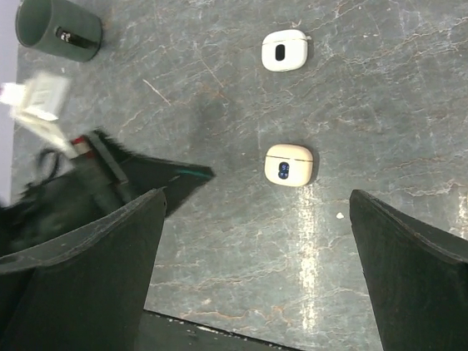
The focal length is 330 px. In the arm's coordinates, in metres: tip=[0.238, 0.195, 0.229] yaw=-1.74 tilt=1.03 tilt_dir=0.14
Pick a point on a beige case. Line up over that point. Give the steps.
Beige case: at (298, 157)
Going straight down, the gripper lands at: (352, 188)
Error right in the picture ~ -0.050 m
Error up in the picture ~ 0.034 m
Picture right, in the arm's axes = (cos(yaw), sin(yaw)) = (cos(-1.74), sin(-1.74)) = (-0.168, -0.986)
Picture up, in the arm's axes = (-sin(yaw), cos(yaw)) = (0.986, -0.168)
Move = error right * picture right + error up * picture up = -0.050 * (-0.168, -0.986) + 0.034 * (0.986, -0.168) = (0.042, 0.044) m
New position = tip + move = (0.238, 0.195) + (0.042, 0.044) = (0.280, 0.239) m
Distance to move = sqrt(0.042**2 + 0.044**2) = 0.061 m
Already lined up (within 0.02 m)? 0.061 >= 0.02, so no
